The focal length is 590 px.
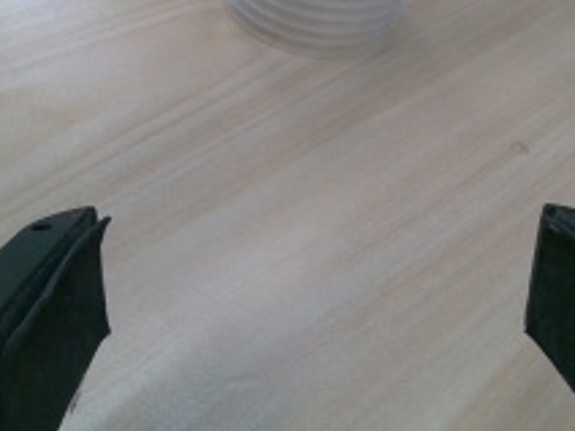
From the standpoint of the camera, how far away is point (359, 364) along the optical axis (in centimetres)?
14.9

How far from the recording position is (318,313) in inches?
6.10

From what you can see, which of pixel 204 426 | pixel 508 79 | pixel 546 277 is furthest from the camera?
pixel 508 79

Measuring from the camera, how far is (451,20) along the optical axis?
242mm

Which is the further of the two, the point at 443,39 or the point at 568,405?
the point at 443,39

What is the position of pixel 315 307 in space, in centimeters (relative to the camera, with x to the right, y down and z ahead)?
(0.7, 2.4, 15.5)

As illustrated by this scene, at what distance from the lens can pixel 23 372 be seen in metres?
0.068

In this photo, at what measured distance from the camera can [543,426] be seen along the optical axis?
0.491ft

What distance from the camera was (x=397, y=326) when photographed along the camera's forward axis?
0.516 feet

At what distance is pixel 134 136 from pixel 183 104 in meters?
0.021

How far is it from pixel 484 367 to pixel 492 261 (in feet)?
0.112

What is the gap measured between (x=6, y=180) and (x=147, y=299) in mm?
53

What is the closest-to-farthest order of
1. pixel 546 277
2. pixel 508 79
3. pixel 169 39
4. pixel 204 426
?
pixel 546 277
pixel 204 426
pixel 169 39
pixel 508 79

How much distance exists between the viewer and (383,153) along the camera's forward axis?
192 mm

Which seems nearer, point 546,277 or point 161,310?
point 546,277

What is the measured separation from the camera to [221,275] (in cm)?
15.5

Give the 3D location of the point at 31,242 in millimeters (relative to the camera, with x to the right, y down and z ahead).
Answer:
(-37, 4, 83)

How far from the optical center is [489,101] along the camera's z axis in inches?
8.54

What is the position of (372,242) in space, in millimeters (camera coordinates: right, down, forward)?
(24, 8, 171)

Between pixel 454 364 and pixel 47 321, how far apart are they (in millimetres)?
111

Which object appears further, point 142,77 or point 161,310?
point 142,77

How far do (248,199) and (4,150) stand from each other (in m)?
0.071
